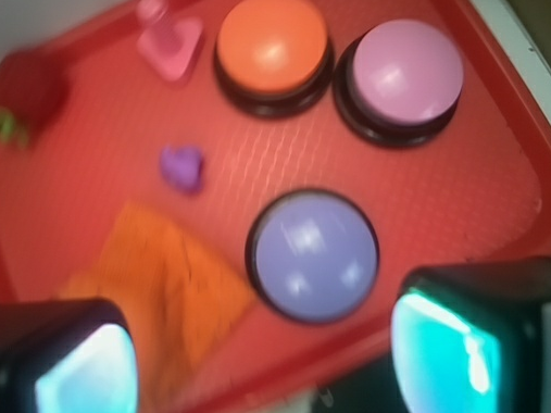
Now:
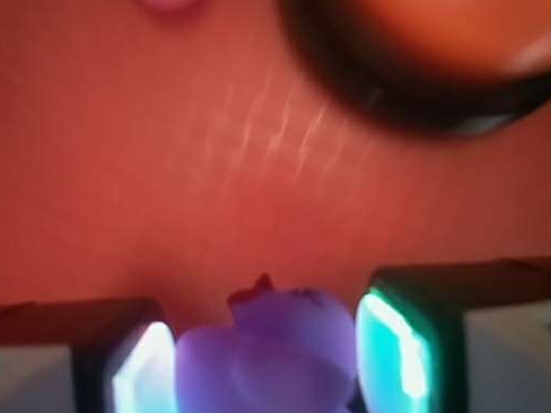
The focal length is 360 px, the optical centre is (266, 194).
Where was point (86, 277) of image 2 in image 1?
[135, 193]
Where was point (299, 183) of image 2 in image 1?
[234, 144]
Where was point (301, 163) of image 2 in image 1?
[235, 135]
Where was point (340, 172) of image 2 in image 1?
[253, 138]
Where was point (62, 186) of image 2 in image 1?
[126, 151]
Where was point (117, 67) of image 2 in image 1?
[153, 98]
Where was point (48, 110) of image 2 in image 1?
[121, 117]
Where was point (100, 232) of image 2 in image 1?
[143, 171]
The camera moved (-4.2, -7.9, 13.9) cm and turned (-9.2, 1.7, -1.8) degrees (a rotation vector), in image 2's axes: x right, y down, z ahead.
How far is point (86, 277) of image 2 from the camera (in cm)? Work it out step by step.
Match in image 1: (135, 193)
Lens distortion: small
Without the rotation = (135, 193) rotated by (9.2, -1.7, 1.8) degrees = (122, 130)
Shift in y = 130 - 277 = -147 px
Pixels from centre = 130 - 194 = -64 px
Depth = (focal length * move down - pixels from centre * move ahead) / shift = (360 * (-7.9) - (-64) * 13.9) / (-147) = (-2844 - (-889.6)) / (-147) = -1954.4 / (-147) = 13.3 cm
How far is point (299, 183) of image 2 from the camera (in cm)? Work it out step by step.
Match in image 1: (234, 144)
Lens distortion: small
Without the rotation = (234, 144) rotated by (9.2, -1.7, 1.8) degrees = (224, 82)
Shift in y = 82 - 183 = -101 px
Pixels from centre = 82 - 194 = -112 px
Depth = (focal length * move down - pixels from centre * move ahead) / shift = (360 * (-7.9) - (-112) * 13.9) / (-101) = (-2844 - (-1556.8)) / (-101) = -1287.2 / (-101) = 12.7 cm
